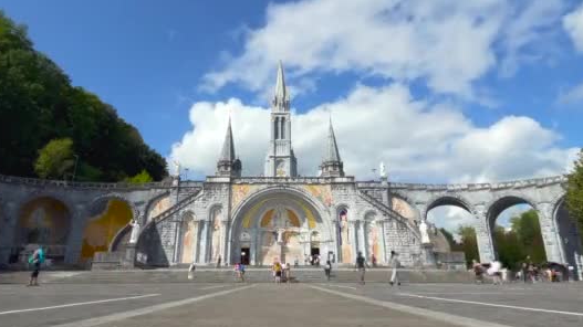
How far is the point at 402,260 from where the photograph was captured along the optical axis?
89.2 feet

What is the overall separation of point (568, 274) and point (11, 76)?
42.8m

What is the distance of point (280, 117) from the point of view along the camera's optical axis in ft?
171

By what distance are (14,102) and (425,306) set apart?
32.4 m

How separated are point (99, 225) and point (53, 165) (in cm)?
629

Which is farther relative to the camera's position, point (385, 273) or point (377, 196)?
point (377, 196)

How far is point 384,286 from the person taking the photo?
12.5m

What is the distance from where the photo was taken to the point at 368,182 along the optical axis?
32886 mm

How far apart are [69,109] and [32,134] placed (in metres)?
6.26

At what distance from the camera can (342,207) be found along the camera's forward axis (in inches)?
1141

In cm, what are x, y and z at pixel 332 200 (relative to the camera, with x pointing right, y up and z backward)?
(333, -304, -2911)

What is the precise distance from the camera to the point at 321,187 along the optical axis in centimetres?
2969

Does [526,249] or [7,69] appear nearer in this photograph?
[7,69]

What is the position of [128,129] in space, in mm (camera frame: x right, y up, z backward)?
(-20526, 4235, -44596)

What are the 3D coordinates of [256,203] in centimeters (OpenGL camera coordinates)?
(-298, -340, -2973)

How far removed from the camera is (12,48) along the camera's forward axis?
30512mm

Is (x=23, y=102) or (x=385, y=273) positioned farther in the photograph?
(x=23, y=102)

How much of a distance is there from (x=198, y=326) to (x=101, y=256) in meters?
22.8

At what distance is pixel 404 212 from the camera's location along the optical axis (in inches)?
1271

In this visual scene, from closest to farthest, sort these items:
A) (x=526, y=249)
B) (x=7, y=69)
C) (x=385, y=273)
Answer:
(x=385, y=273)
(x=7, y=69)
(x=526, y=249)

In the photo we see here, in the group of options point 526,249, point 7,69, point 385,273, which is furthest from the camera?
point 526,249

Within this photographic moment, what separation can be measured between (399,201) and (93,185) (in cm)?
2689

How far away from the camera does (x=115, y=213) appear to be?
104 feet
